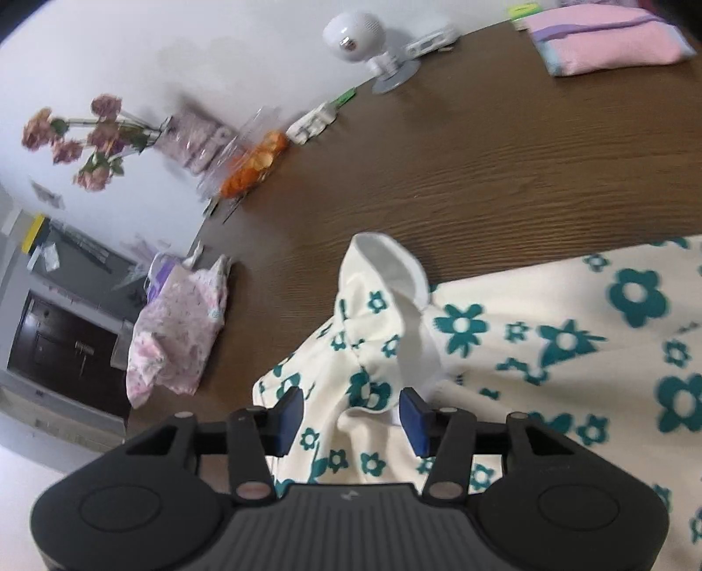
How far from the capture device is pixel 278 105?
56.6cm

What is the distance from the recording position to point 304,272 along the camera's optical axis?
307mm

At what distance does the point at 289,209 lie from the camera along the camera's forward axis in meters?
0.402

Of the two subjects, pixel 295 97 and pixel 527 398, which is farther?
pixel 295 97

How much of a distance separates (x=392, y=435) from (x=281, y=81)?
25.27 inches

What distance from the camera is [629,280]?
3.96 inches

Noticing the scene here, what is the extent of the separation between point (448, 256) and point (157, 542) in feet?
0.651

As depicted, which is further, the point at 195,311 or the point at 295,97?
the point at 295,97

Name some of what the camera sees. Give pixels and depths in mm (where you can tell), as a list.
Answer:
- bunched white-trimmed sleeve (386, 272): 187 mm
- folded pink cloth (610, 34)

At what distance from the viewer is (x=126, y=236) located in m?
1.802

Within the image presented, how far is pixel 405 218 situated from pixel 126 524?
0.242 metres

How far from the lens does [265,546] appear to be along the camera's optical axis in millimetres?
40

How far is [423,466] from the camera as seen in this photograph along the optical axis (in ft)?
0.482

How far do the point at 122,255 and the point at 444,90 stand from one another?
9.835 feet

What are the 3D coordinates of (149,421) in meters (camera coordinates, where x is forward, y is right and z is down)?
(0.508, -0.382, 0.197)

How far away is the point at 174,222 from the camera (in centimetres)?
134.6

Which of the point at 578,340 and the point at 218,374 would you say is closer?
the point at 578,340

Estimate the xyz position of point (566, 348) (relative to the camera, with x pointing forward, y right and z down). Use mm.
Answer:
(113, 89, 13)
